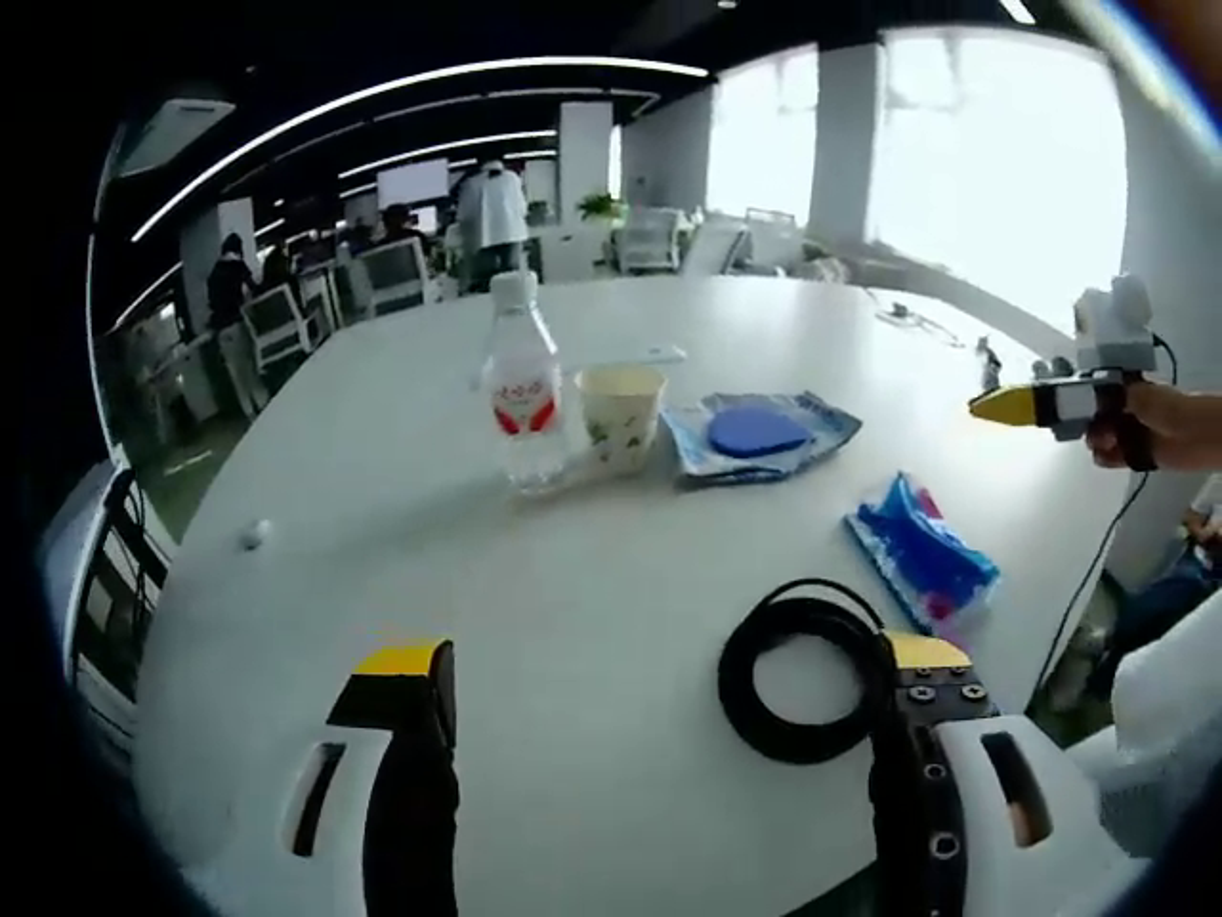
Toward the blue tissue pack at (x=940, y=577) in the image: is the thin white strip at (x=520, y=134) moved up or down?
down
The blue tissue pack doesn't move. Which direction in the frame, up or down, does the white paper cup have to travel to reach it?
down
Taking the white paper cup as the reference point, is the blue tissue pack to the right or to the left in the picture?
right
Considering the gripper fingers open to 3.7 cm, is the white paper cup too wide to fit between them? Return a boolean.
true
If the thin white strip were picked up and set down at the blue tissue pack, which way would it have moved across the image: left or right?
right
